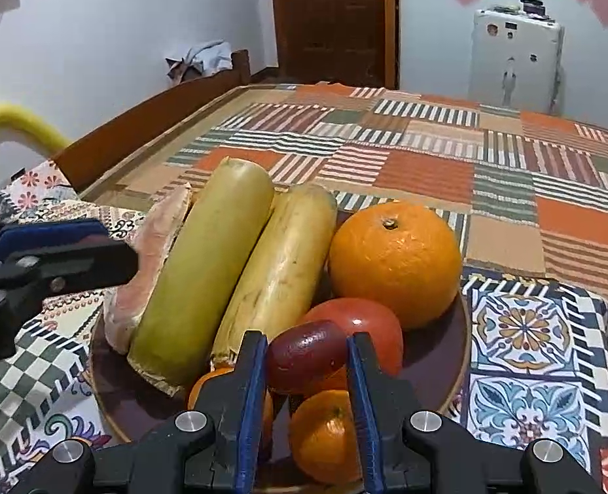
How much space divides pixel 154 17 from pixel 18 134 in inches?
35.35

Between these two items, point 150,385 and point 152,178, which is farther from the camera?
point 152,178

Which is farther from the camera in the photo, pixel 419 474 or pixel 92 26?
pixel 92 26

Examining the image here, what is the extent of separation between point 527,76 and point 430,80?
609mm

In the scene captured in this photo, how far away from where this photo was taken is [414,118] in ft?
3.250

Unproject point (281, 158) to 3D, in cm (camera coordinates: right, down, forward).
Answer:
(-4.6, -18.4, 83.1)

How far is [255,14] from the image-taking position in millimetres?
2444

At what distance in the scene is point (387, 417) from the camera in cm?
8.2

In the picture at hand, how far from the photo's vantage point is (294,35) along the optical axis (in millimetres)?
2544

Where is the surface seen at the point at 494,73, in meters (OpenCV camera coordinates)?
(0.772, -0.702, 1.405)

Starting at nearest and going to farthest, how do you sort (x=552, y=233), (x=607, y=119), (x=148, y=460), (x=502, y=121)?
(x=148, y=460)
(x=552, y=233)
(x=502, y=121)
(x=607, y=119)

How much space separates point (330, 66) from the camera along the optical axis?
8.491 ft

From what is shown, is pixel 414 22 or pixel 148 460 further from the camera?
pixel 414 22

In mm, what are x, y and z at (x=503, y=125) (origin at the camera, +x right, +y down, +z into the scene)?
(529, -320, 947)

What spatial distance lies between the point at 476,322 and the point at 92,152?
2.771 feet

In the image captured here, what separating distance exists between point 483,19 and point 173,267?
164.4 centimetres

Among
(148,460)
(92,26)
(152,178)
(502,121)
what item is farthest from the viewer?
(92,26)

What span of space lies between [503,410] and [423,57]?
6.550ft

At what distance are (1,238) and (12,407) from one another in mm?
113

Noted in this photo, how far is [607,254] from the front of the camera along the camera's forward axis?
1.704 ft

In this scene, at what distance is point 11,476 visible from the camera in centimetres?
14.0

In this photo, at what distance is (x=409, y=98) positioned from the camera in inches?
44.25

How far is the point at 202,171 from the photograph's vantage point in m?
0.813
